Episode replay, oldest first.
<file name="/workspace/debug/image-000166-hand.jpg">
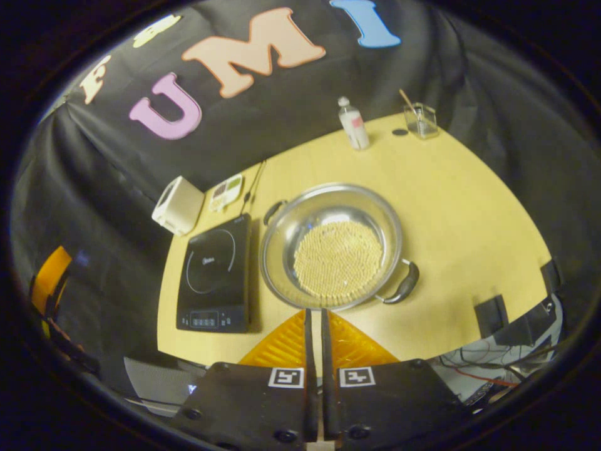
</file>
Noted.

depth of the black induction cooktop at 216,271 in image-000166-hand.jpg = 464 millimetres
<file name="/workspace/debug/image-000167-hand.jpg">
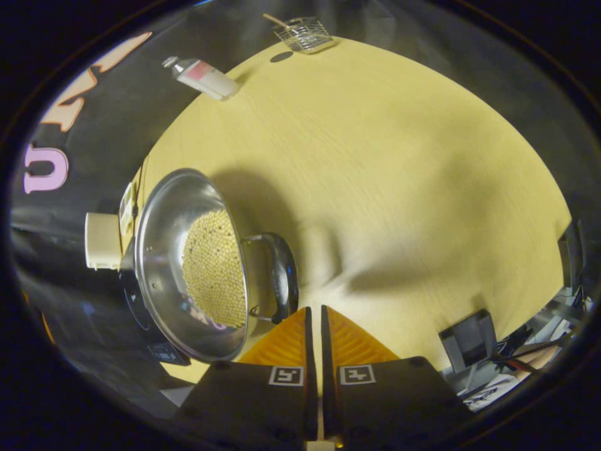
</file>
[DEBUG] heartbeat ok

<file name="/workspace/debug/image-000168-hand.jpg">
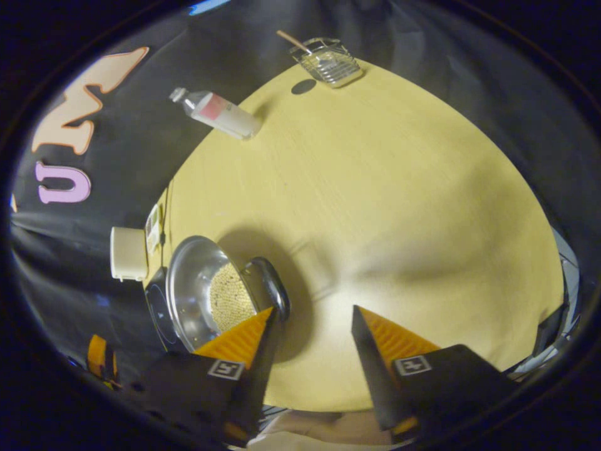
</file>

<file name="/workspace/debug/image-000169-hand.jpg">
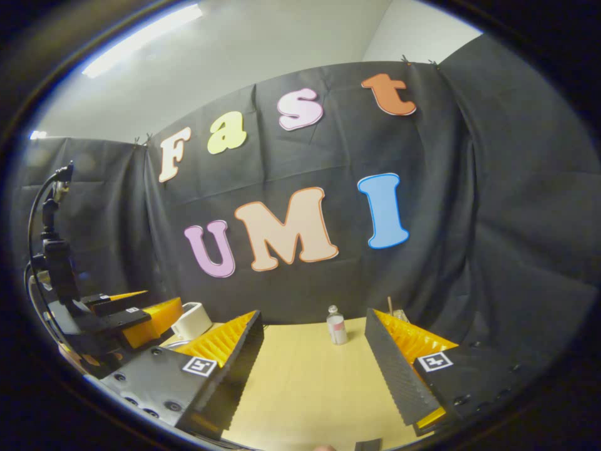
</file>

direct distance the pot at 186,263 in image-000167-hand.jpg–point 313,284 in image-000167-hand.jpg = 236 millimetres
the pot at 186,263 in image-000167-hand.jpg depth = 304 millimetres
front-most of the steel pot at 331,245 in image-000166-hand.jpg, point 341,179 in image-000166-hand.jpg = the steel pot at 331,245 in image-000166-hand.jpg
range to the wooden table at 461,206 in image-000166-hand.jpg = 316 millimetres
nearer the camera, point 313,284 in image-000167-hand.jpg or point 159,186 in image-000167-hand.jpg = point 313,284 in image-000167-hand.jpg
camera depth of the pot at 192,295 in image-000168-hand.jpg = 329 millimetres
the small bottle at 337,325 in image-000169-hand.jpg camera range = 602 millimetres
